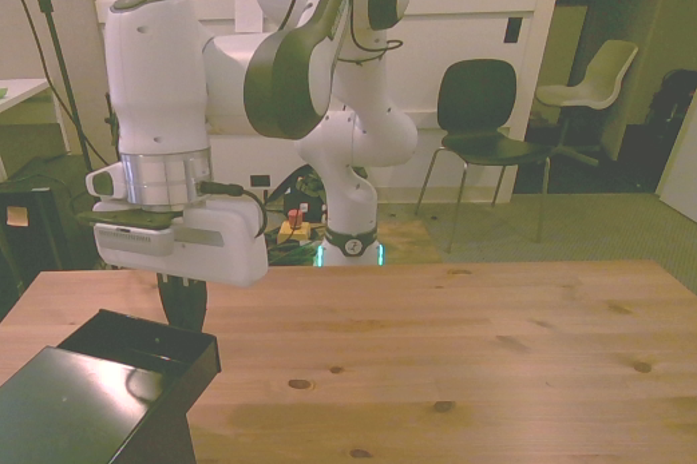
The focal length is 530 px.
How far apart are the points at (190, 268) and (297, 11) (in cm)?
34.0
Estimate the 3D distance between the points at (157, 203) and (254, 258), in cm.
10.2
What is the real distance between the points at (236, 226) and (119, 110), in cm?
14.3
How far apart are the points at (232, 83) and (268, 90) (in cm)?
4.0
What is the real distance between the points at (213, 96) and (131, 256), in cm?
18.1
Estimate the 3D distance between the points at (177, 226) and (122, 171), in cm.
7.0
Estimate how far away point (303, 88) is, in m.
0.47
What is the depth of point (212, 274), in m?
0.51
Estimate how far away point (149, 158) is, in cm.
46.4
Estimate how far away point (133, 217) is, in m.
0.53
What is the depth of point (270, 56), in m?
0.46
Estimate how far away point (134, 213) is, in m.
0.53
